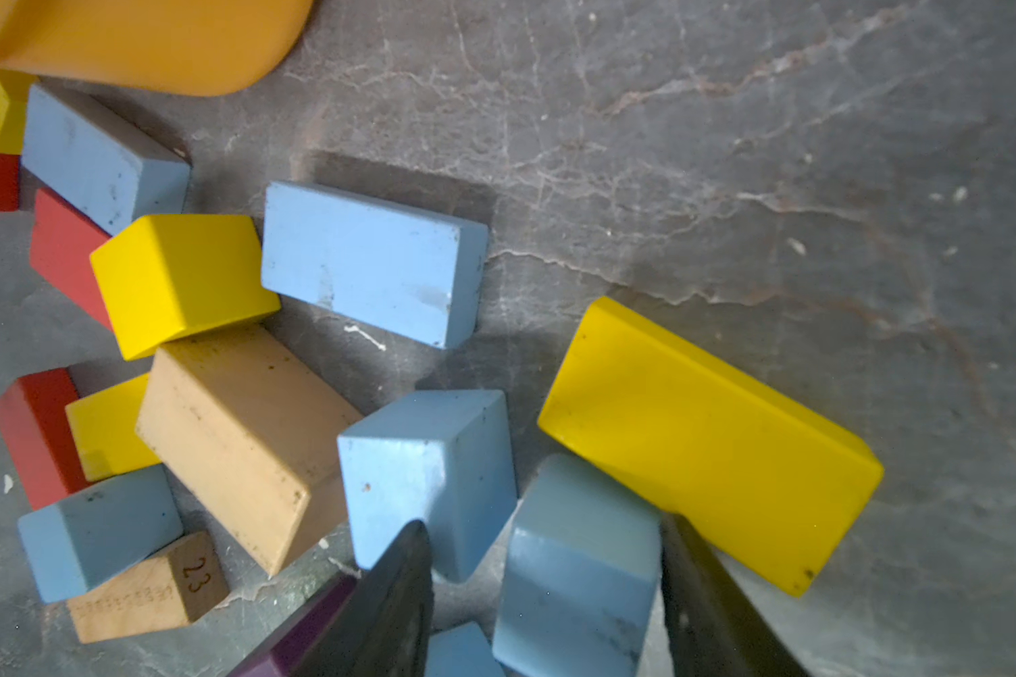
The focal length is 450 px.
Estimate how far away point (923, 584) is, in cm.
9.3
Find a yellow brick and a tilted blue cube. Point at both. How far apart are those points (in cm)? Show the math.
Yellow brick: pixel (704, 438), depth: about 9.0 cm
Tilted blue cube: pixel (579, 578), depth: about 8.6 cm
Gap in the image plane: about 3.4 cm
Depth gap = 9.0 - 8.6 = 0.4 cm
Straight-line distance = sqrt(gap in the image plane^2 + depth gap^2) = sqrt(3.4^2 + 0.4^2) = 3.4 cm
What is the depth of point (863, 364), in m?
0.092
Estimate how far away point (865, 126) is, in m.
0.088
